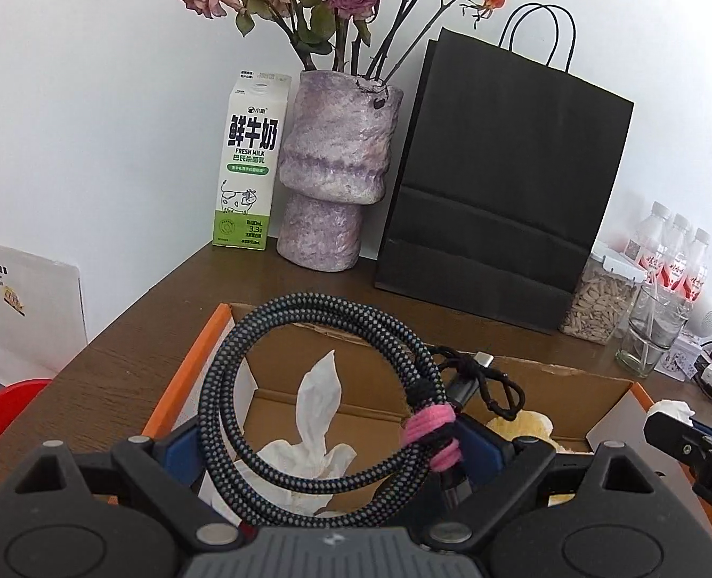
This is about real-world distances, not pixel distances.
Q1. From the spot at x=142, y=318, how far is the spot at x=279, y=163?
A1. About 25.4cm.

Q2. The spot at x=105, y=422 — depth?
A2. About 21.3cm.

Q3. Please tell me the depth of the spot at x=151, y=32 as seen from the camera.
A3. About 47.5cm.

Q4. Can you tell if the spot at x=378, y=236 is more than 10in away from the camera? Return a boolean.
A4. True

